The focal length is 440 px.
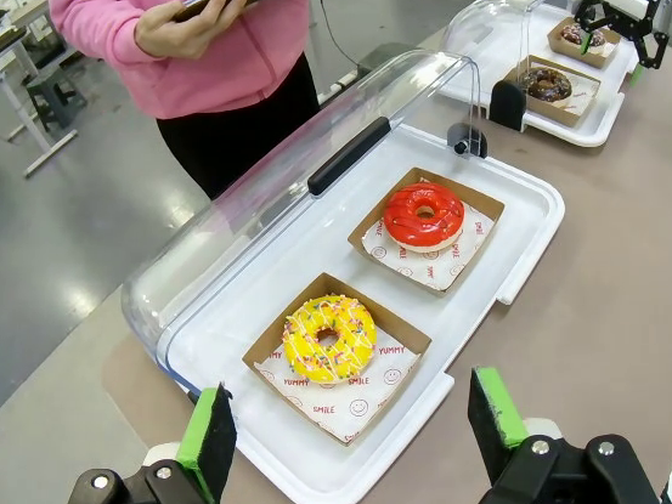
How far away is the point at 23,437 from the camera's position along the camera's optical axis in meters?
1.347

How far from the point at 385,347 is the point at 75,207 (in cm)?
232.0

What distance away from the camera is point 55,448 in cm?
130.8

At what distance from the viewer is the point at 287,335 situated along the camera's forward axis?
43.6cm

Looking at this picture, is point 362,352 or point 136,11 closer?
point 362,352

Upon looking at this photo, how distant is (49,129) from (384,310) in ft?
11.363

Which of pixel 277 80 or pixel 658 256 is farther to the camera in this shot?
pixel 277 80

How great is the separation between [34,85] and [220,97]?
293.2 cm

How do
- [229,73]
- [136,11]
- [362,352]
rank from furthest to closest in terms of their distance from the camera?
[229,73] → [136,11] → [362,352]

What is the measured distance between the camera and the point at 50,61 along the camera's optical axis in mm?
3504

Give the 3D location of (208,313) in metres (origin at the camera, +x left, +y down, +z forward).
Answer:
(0.151, 0.073, 0.503)

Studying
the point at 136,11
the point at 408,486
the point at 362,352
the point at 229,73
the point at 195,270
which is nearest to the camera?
the point at 195,270

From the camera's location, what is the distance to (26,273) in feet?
6.335

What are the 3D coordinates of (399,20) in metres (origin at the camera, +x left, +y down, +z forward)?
(-0.350, -1.288, 2.198)

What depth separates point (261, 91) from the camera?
0.735 metres

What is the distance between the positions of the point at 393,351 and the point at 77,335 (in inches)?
65.83

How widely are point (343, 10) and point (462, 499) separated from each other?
2.521 m

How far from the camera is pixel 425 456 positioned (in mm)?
372

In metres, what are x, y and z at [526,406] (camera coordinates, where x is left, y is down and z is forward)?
(-0.184, 0.149, 0.381)

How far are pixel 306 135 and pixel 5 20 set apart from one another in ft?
11.916

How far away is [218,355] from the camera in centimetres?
47.0

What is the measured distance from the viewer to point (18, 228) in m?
2.173

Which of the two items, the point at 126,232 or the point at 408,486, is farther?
the point at 126,232
